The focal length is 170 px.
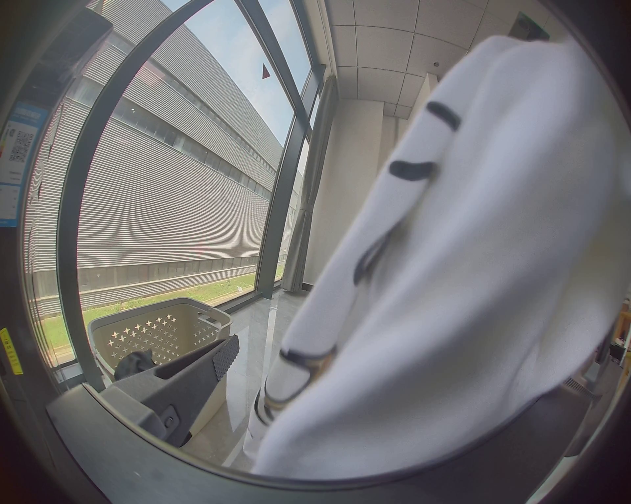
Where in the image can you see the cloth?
[473, 295]

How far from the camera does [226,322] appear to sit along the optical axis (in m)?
0.356

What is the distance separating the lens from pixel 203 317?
0.367 metres

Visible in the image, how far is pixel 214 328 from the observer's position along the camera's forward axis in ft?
1.134
